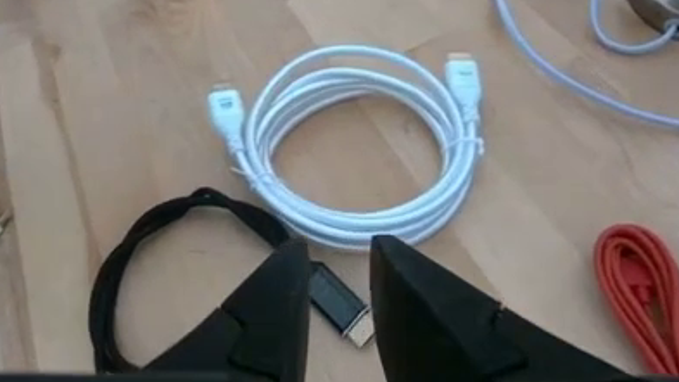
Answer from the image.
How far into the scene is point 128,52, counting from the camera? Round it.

Maybe 16 inches.

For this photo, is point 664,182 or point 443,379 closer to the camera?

Closer: point 443,379

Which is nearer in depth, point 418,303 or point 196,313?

Point 418,303 sits closer.

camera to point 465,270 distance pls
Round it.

Point 465,270 sits about 12 inches away.

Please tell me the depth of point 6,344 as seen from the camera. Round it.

That's 12 inches.

